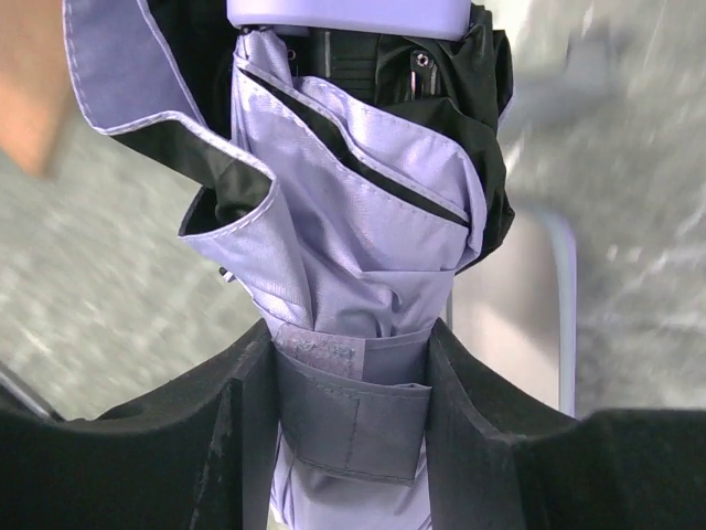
**Q: distance between the surface at (x=384, y=292) and the surface at (x=130, y=360)? Measure in meters. Format: JSON**
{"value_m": 0.369}

**How far is the surface at (x=531, y=187) from me, looking through this camera? Measure in meters. Format: JSON**
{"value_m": 0.258}

**Which of these two is further from the camera: the surface at (x=490, y=371), the surface at (x=130, y=360)? Format: JSON**
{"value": "surface at (x=130, y=360)"}

**What depth would a depth sensor at the camera report for the surface at (x=384, y=292)? Measure in meters. Format: JSON**
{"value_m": 0.106}

**Please report the distance between the lens and the surface at (x=524, y=165). Measure in meters. Format: JSON**
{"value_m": 0.258}

**I'm trying to figure out how much farther back the surface at (x=670, y=346) is than the surface at (x=318, y=123). Any idea? Measure in meters. Format: JSON**
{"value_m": 0.144}

